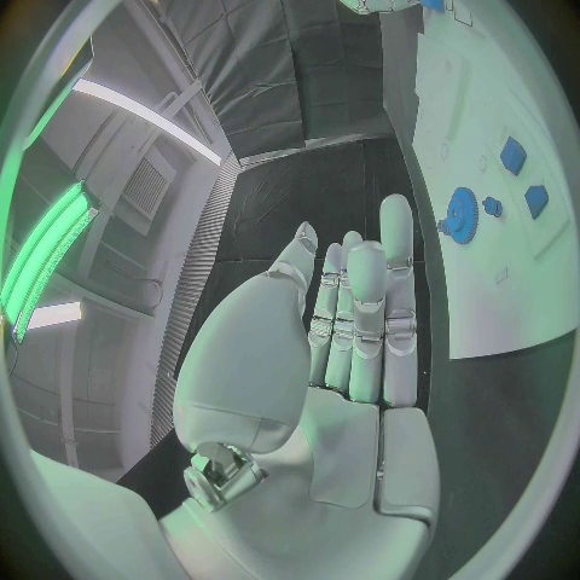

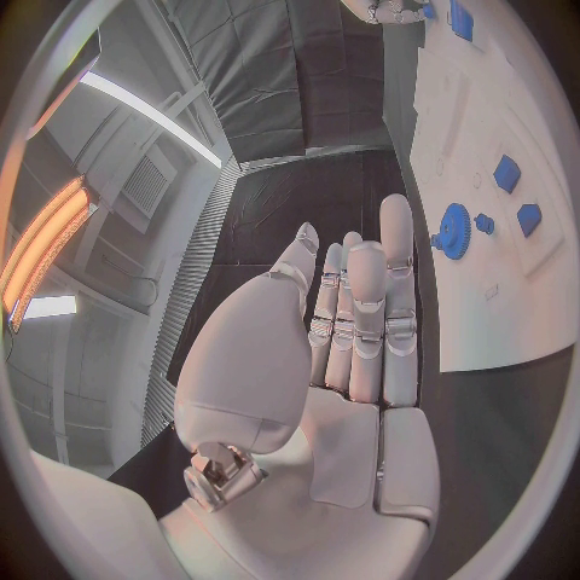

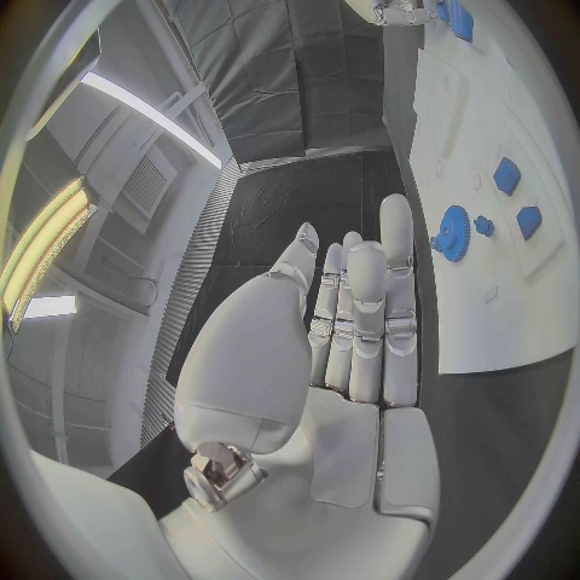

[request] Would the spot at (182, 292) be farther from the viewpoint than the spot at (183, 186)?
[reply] no
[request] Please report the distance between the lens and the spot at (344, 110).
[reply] Its depth is about 79.3 cm.
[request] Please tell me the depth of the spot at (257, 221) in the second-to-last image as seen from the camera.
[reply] Looks like 106.6 cm.
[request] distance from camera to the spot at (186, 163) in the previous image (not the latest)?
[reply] The depth is 204.0 cm.
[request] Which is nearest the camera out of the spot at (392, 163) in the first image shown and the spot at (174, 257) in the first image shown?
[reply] Should be the spot at (392, 163) in the first image shown.
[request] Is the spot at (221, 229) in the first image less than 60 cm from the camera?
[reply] no
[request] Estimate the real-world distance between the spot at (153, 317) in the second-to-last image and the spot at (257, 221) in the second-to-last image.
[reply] 140.4 cm
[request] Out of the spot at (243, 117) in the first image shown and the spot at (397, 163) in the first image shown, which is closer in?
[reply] The spot at (397, 163) in the first image shown, by the look of it.
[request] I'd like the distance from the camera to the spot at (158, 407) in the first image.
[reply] I'd say 106.4 cm.
